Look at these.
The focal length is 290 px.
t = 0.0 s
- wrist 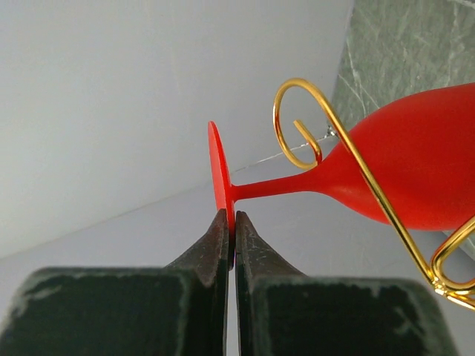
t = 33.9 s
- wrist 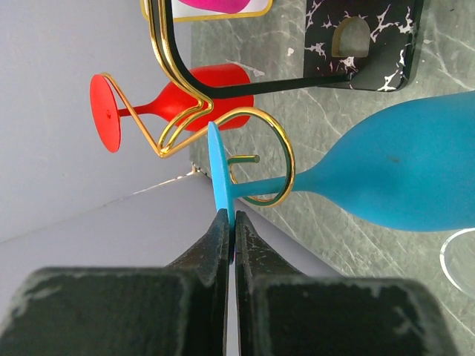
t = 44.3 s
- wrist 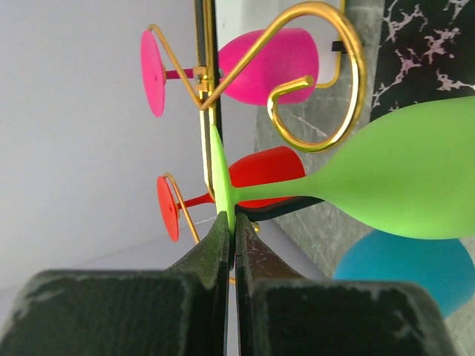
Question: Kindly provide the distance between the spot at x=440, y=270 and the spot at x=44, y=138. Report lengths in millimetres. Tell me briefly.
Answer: Around 567 millimetres, point to point.

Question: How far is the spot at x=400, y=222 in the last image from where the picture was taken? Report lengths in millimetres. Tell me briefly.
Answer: About 146 millimetres from the camera.

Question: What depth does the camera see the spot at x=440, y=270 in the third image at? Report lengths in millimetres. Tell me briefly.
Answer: Roughly 206 millimetres.

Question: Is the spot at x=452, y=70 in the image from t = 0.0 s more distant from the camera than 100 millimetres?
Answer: yes

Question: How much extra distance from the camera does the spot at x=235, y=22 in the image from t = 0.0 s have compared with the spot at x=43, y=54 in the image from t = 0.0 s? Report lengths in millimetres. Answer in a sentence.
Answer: I'd say 71 millimetres.

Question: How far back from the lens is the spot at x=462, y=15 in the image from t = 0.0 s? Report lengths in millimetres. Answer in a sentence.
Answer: It's about 330 millimetres away.

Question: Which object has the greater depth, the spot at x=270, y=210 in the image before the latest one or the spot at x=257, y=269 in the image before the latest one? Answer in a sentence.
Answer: The spot at x=270, y=210 in the image before the latest one sits farther back.

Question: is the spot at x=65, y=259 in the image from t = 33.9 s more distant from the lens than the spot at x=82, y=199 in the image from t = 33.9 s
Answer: no

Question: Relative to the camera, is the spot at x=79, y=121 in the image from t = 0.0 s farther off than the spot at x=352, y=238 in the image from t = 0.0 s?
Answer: no

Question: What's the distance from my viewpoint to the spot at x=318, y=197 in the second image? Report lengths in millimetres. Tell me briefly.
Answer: Approximately 494 millimetres.

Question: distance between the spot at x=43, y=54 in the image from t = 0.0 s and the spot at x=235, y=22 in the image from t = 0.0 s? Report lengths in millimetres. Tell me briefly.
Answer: Roughly 245 millimetres in a straight line.

